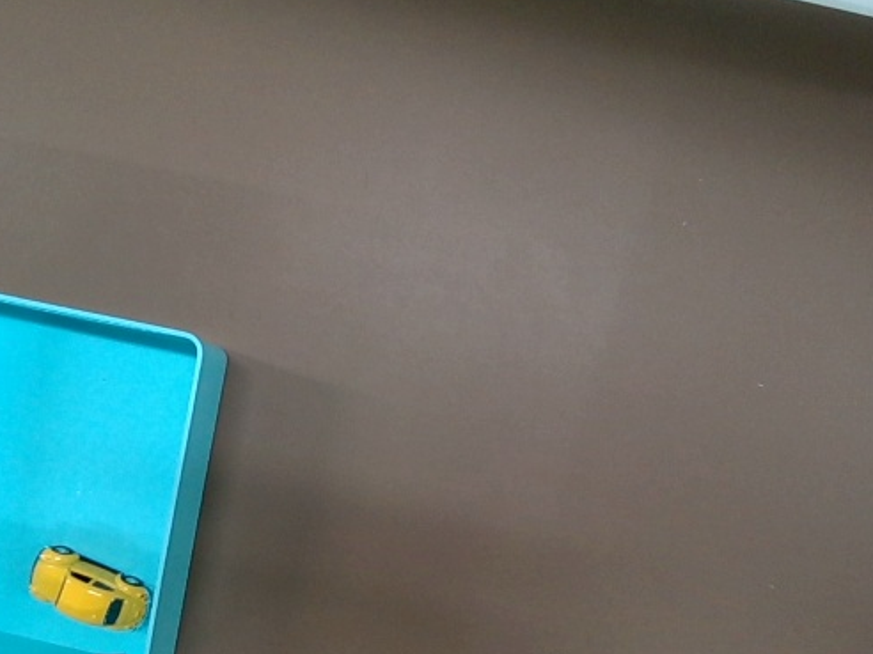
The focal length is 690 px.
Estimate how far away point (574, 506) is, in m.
0.601
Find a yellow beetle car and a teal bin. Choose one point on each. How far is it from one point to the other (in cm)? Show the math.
Yellow beetle car: pixel (98, 596), depth ≈ 58.9 cm
Teal bin: pixel (39, 424), depth ≈ 62.2 cm
Difference across the image ≈ 16.2 cm
Depth difference = 62.2 − 58.9 = 3.3 cm
Total distance = √(difference across the image² + depth difference²) = √(16.2² + 3.3²) = 16.5 cm
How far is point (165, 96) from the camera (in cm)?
59.5
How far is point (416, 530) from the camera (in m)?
0.611
